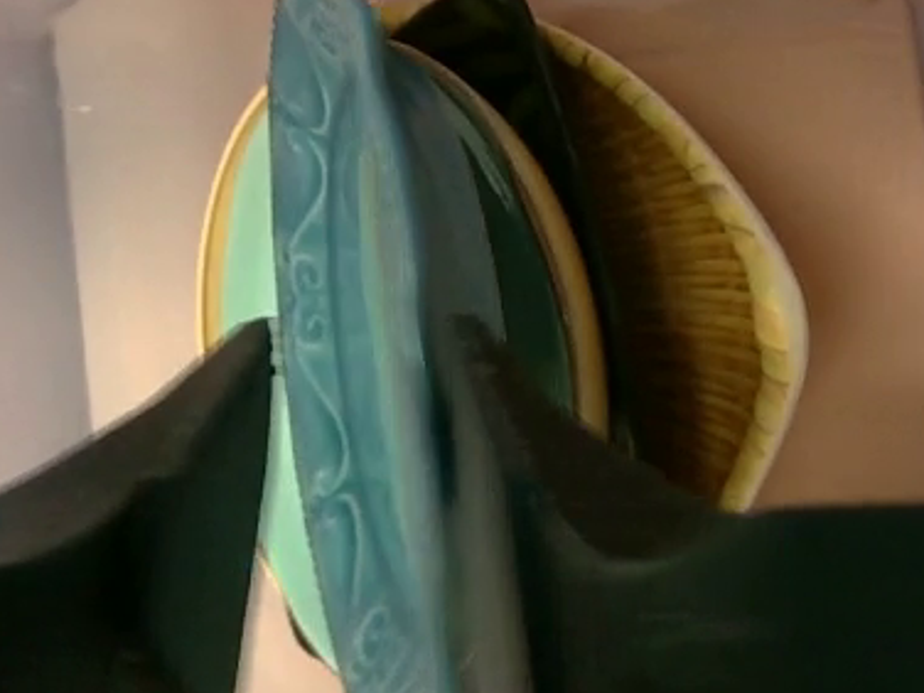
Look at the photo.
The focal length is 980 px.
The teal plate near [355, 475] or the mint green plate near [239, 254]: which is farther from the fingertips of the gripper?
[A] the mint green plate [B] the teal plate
[A]
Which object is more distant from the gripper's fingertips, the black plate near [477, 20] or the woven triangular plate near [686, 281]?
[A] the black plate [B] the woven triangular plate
[A]
